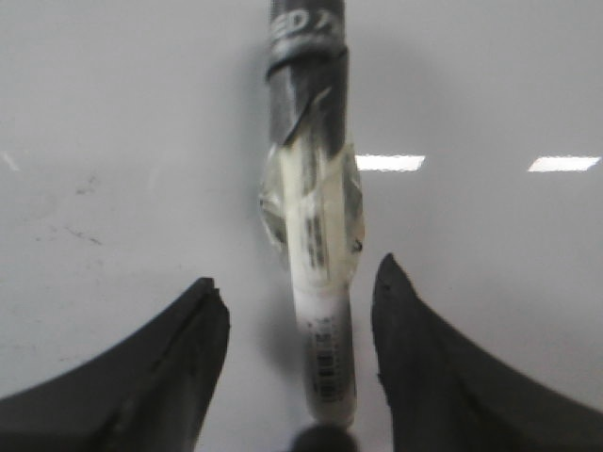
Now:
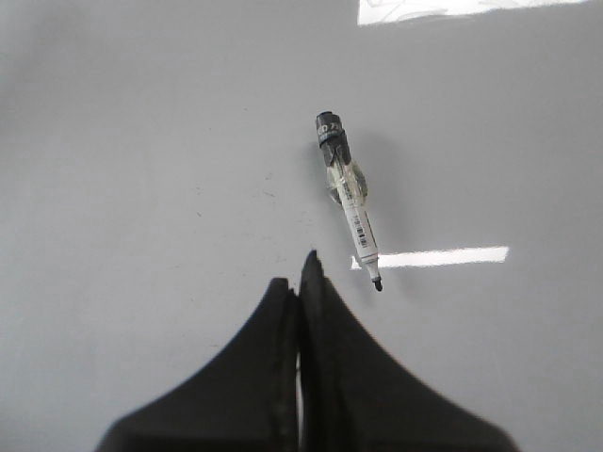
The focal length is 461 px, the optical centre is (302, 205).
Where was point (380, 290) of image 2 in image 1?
out of view
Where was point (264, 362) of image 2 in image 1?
on the gripper
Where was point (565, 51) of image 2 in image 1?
out of view
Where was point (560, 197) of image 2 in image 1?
out of view
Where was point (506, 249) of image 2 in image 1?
out of view
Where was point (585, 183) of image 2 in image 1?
out of view
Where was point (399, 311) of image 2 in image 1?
out of view
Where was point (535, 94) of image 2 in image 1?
out of view
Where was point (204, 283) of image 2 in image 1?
out of view
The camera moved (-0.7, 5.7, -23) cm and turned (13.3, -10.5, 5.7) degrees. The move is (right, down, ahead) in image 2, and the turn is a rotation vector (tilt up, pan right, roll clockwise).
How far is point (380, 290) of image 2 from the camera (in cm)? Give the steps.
Match in image 1: out of view, so can't triangulate
Estimated depth ≈ 33.5 cm
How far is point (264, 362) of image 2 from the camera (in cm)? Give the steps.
Match in image 1: it moves with the camera, so can't triangulate
Estimated depth ≈ 7.9 cm
